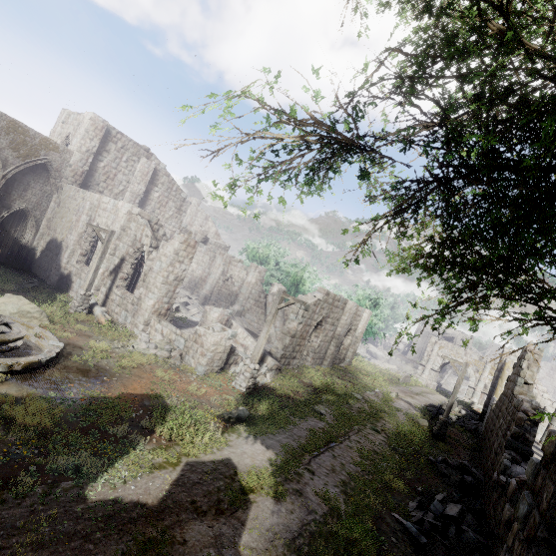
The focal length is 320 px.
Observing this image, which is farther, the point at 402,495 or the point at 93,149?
the point at 93,149

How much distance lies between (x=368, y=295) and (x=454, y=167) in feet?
119

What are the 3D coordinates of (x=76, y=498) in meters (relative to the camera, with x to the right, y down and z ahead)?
(-3.67, 4.02, 5.83)

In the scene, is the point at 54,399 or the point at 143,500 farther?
the point at 54,399

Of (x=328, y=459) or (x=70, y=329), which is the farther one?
(x=70, y=329)

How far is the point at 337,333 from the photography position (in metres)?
26.0

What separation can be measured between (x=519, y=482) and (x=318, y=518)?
15.0ft

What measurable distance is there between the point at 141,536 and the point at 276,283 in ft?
100

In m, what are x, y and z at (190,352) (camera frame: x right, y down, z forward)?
(-3.99, 3.41, 14.53)

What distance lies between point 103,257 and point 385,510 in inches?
665

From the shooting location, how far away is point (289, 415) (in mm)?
13372

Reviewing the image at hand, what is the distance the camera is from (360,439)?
13.7 meters

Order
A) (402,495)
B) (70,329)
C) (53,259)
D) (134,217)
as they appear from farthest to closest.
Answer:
(53,259) → (134,217) → (70,329) → (402,495)

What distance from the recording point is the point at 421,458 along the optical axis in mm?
14436

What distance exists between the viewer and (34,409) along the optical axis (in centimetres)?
751

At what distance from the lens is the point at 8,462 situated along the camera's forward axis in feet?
20.0

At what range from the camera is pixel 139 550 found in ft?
17.6

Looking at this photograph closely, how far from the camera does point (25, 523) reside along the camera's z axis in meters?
5.05

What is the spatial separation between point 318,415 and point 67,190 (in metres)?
24.5

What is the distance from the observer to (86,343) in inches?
505

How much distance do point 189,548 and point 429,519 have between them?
726cm

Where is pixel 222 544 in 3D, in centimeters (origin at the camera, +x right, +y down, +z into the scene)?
(-105, 503, 601)

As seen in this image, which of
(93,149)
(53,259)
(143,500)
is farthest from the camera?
(93,149)
